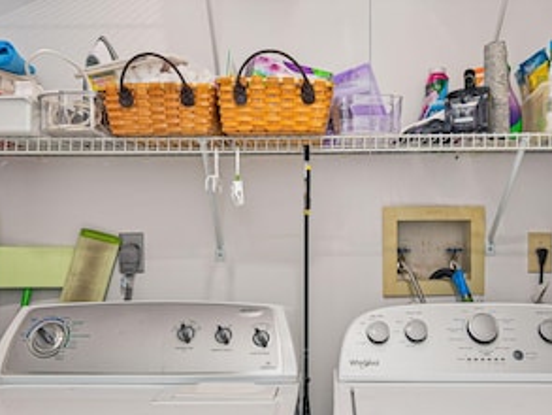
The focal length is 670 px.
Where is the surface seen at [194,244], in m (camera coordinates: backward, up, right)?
(-1.98, -0.11, -0.24)

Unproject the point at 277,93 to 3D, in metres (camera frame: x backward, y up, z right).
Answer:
(-1.58, 0.26, 0.01)

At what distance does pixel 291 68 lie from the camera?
66.1 inches

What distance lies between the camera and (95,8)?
207 centimetres

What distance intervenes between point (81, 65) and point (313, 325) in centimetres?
103

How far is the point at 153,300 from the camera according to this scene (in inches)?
73.5

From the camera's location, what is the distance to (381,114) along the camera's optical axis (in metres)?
1.74

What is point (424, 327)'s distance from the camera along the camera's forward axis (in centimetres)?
163

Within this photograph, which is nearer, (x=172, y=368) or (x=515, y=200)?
(x=172, y=368)

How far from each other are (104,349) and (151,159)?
0.60 meters

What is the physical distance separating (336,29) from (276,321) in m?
0.89

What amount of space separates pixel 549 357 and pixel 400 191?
2.09ft

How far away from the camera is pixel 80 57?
2.07m

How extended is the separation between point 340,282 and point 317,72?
615mm

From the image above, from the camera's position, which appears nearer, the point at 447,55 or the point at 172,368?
the point at 172,368

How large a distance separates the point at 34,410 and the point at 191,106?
763mm

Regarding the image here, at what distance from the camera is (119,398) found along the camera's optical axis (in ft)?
4.88

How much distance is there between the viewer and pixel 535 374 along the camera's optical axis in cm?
156

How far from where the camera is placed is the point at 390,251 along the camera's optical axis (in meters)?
1.93

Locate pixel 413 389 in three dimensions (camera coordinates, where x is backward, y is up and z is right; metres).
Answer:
(-1.51, -0.42, 0.32)
